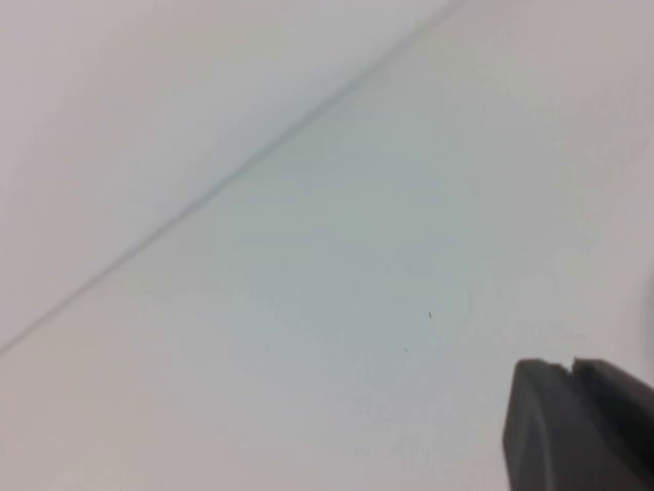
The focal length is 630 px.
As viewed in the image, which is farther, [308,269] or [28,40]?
[308,269]

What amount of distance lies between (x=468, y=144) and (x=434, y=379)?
18.4cm

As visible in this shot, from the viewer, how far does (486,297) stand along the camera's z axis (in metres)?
0.450

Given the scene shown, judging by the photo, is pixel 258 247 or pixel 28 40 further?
pixel 258 247

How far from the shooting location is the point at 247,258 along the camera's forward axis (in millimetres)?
522

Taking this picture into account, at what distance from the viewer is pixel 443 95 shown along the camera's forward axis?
0.511 meters

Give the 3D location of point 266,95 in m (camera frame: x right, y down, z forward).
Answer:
(-0.049, -0.121, 0.511)

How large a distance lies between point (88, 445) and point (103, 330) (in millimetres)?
94

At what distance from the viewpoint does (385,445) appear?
0.441 meters

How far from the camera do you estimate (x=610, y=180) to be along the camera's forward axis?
1.456 feet

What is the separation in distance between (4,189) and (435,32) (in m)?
0.359

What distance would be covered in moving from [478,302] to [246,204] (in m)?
0.212

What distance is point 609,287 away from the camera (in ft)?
1.386

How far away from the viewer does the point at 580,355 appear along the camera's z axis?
0.416 m

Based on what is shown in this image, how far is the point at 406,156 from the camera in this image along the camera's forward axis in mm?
505

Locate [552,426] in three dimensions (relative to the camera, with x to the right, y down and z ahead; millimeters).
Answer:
(32, 26, 91)

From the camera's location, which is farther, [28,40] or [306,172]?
[306,172]

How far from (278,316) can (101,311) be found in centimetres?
16.4

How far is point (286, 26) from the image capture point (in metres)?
0.477

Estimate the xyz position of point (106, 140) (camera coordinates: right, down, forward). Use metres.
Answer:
(-0.160, -0.077, 0.463)

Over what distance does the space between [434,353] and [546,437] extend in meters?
0.364
